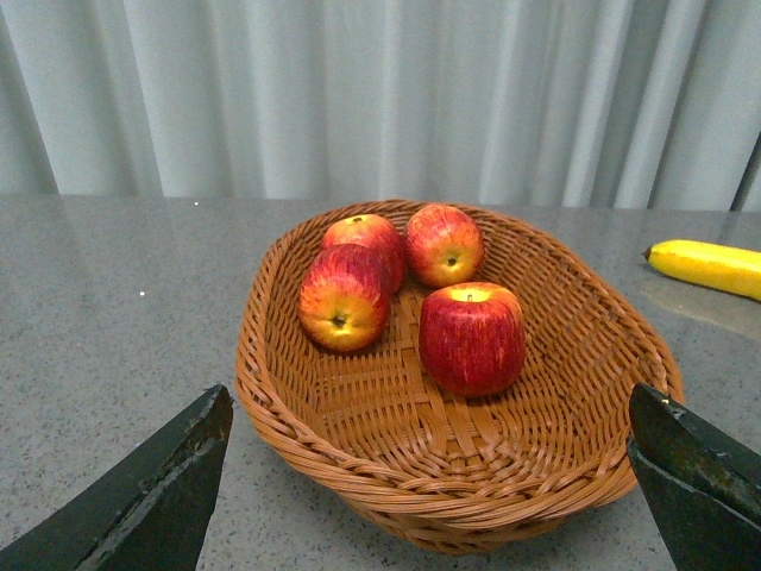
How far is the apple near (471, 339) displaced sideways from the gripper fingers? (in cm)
It's 4.3 cm right.

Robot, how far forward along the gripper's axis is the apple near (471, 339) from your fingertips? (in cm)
About 14.1 cm along the axis.

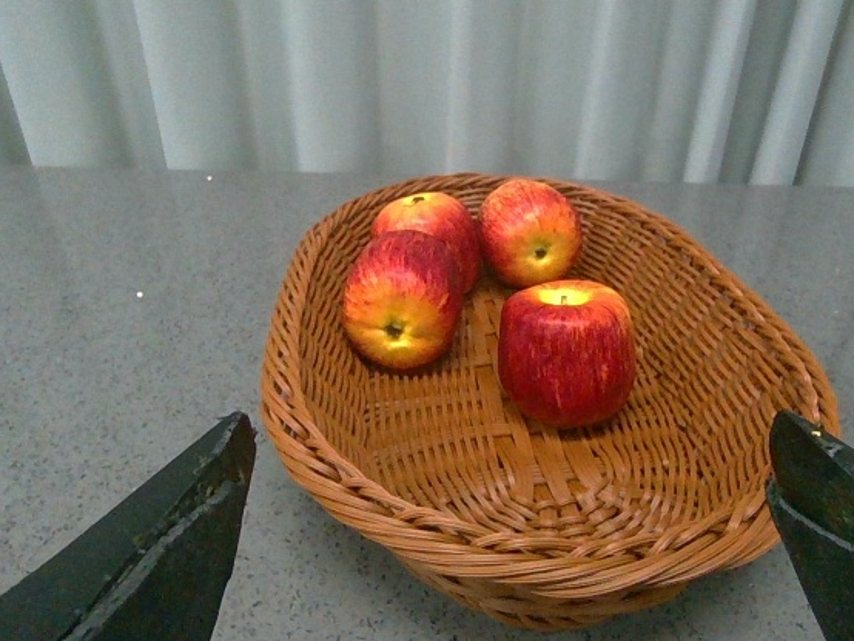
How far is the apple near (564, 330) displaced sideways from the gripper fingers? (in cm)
It's 4.3 cm right.

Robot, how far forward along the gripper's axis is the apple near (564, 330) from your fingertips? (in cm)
About 14.8 cm along the axis.

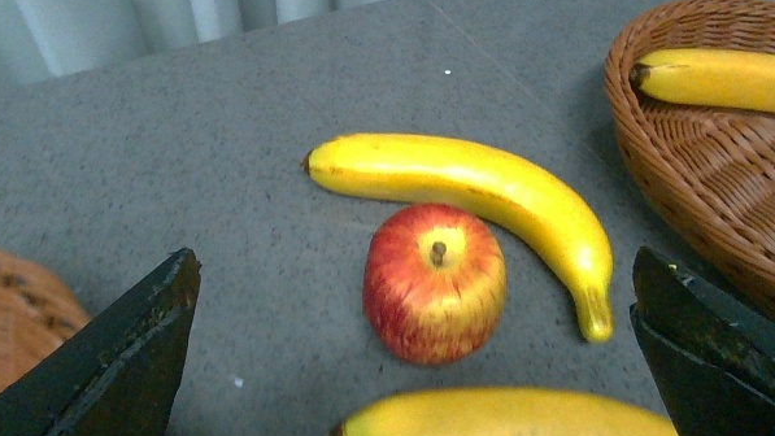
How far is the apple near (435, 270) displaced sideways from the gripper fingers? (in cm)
It's 2.4 cm right.

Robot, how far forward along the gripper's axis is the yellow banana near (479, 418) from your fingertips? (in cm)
About 4.7 cm along the axis.

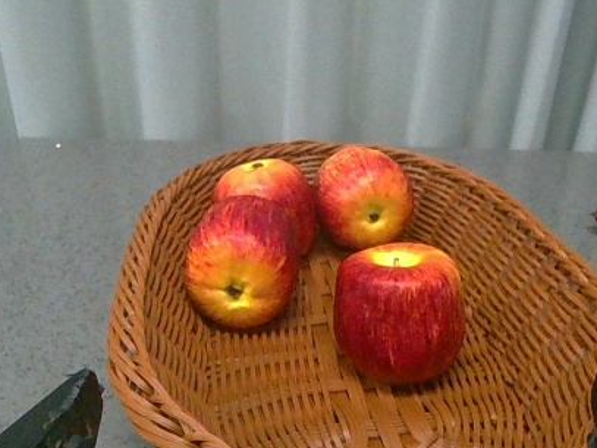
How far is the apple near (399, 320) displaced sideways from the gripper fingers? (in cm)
It's 4.4 cm right.

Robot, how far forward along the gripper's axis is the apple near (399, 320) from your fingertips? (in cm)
About 13.9 cm along the axis.

